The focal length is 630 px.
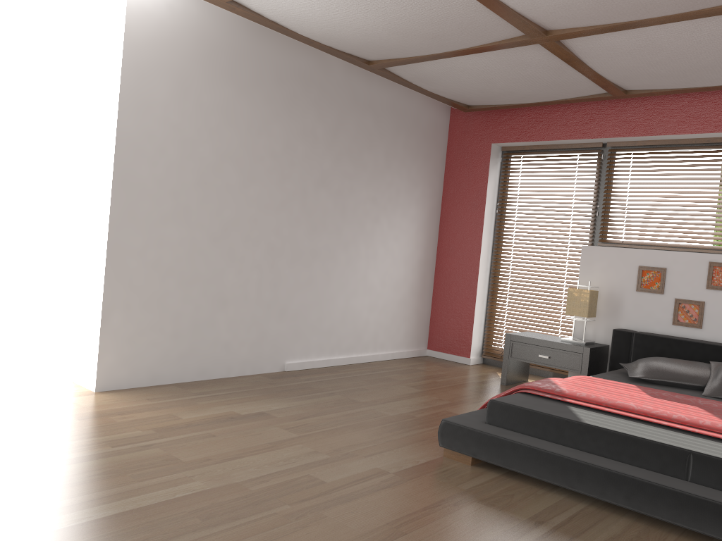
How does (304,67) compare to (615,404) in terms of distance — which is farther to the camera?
(304,67)

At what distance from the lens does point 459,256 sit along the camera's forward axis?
6057 millimetres

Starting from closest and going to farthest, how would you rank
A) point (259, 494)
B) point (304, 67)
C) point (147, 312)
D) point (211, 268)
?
point (259, 494) < point (147, 312) < point (211, 268) < point (304, 67)

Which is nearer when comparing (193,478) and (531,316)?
(193,478)

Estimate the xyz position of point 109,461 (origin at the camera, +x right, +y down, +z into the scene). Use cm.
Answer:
(-106, 81, 264)

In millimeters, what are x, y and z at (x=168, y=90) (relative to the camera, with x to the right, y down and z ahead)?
(-1194, -1119, 3884)

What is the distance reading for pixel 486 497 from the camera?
103 inches

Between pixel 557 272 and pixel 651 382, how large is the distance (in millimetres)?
1745

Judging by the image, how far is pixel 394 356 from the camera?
5835 mm

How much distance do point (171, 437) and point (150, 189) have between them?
62.8 inches

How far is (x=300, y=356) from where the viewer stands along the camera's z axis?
4.95 m

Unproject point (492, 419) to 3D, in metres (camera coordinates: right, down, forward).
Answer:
(0.65, 0.74, 3.09)

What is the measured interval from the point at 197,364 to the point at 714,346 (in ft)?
11.7

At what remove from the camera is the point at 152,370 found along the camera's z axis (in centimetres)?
398

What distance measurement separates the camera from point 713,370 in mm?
3945

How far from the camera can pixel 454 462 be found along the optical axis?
3044 mm

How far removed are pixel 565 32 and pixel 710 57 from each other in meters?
0.89

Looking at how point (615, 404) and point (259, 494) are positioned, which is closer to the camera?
point (259, 494)

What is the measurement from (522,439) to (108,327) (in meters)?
2.45

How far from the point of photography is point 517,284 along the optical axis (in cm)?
584

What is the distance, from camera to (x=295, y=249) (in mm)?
4807

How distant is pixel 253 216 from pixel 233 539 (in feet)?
9.05

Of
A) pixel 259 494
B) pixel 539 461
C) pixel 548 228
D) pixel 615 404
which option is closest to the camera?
pixel 259 494
